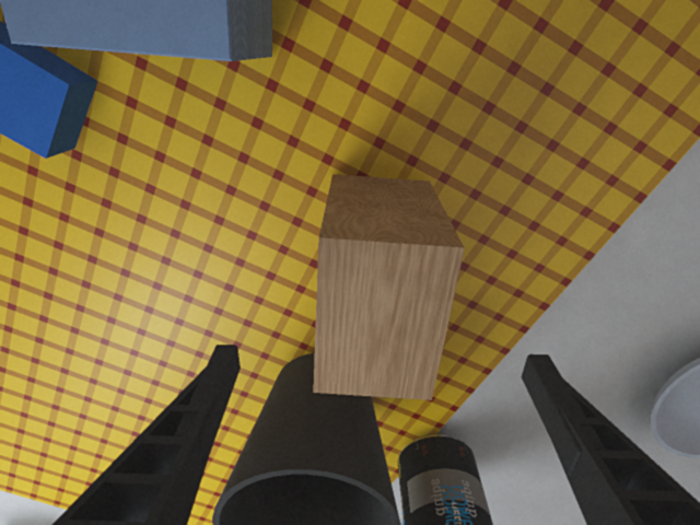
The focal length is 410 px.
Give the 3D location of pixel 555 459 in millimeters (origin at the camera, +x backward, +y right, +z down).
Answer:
(-295, 146, 141)

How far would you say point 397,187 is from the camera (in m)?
0.188

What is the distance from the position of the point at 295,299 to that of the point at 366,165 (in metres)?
0.085

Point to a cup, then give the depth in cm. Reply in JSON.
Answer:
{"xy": [310, 447], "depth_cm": 17.9}

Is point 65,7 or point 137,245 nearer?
point 65,7

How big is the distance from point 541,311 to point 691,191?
91 mm

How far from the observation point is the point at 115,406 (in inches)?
10.87

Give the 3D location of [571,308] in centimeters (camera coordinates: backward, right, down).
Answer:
(-23.6, 12.6, 2.7)

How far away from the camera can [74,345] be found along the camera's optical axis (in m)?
0.253

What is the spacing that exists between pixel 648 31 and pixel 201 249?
226 mm

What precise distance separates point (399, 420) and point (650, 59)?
0.775 ft

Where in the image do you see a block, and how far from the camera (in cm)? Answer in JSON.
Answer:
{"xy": [383, 288], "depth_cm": 14.2}

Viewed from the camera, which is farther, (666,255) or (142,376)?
(142,376)

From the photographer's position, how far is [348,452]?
18.2 cm

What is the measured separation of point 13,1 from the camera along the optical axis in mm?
115

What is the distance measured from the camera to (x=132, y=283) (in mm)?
232

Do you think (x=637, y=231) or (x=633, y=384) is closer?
(x=637, y=231)

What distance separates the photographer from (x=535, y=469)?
0.300 meters

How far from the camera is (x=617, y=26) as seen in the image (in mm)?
170
